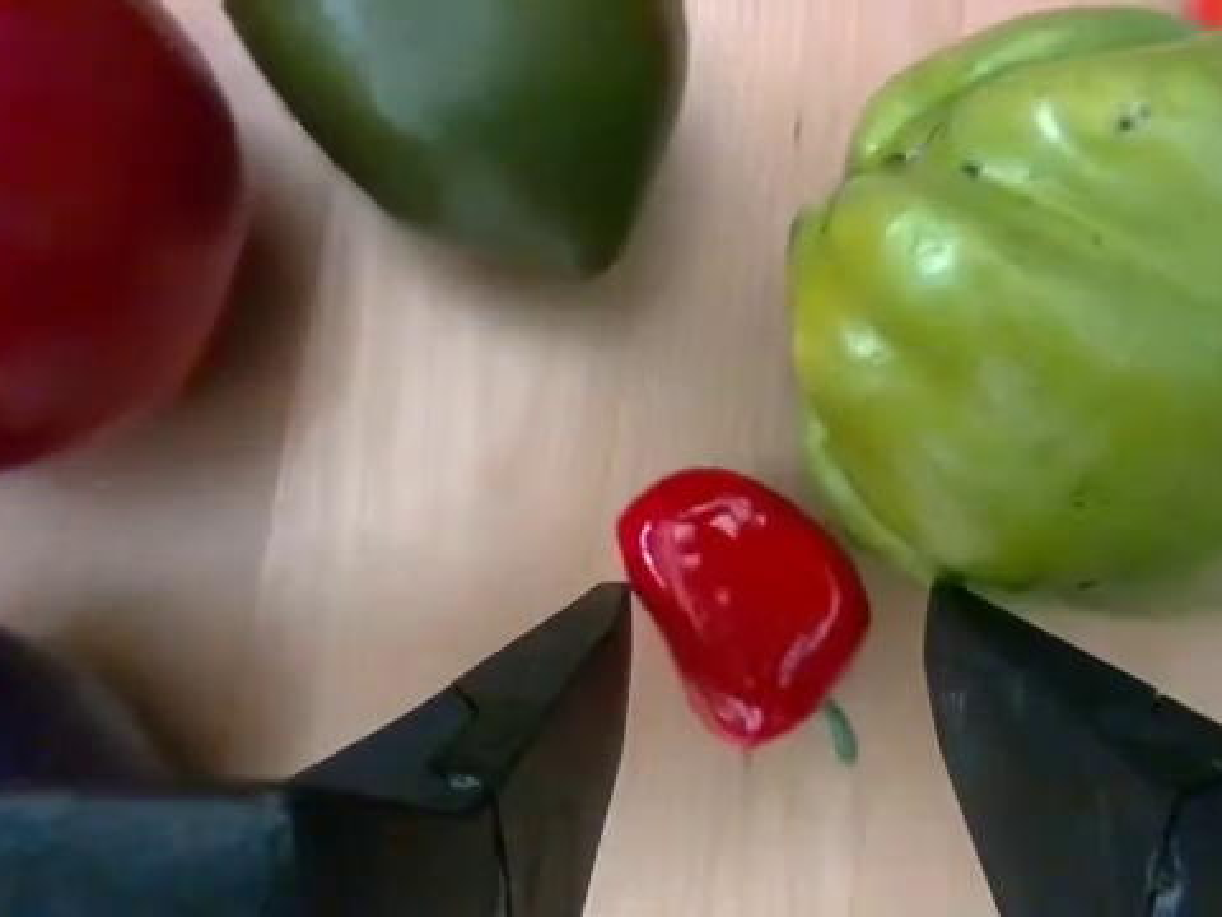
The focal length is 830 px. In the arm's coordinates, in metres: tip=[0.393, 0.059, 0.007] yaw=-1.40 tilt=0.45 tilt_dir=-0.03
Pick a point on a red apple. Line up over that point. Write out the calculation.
Red apple: at (67, 166)
Spot straight below the gripper: (783, 609)
Gap right in the image ≈ -0.075 m
Gap up in the image ≈ 0.045 m
Image right, in the arm's axes = (cos(yaw), sin(yaw)) = (cos(-1.40), sin(-1.40)) = (0.170, -0.985)
Image up, in the arm's axes = (-sin(yaw), cos(yaw)) = (0.985, 0.170)
Move = gap right × image right + gap up × image up = -0.075 × (0.170, -0.985) + 0.045 × (0.985, 0.170) = (0.032, 0.082) m
New position = tip + move = (0.393, 0.059) + (0.032, 0.082) = (0.425, 0.141) m
Distance to move = √(0.032² + 0.082²) = 0.088 m
Lined up before moving (within 0.02 m)? 0.088 ≥ 0.02, so no
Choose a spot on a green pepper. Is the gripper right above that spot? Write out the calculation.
Green pepper: at (484, 105)
Spot straight below the gripper: (783, 609)
Gap right in the image ≈ -0.036 m
Gap up in the image ≈ 0.055 m
Image right, in the arm's axes = (cos(yaw), sin(yaw)) = (cos(-1.40), sin(-1.40)) = (0.170, -0.985)
Image up, in the arm's axes = (-sin(yaw), cos(yaw)) = (0.985, 0.170)
Move = gap right × image right + gap up × image up = -0.036 × (0.170, -0.985) + 0.055 × (0.985, 0.170) = (0.048, 0.045) m
New position = tip + move = (0.393, 0.059) + (0.048, 0.045) = (0.441, 0.104) m
Distance to move = √(0.048² + 0.045²) = 0.066 m
Lined up (within 0.02 m)? 0.066 ≥ 0.02, so no
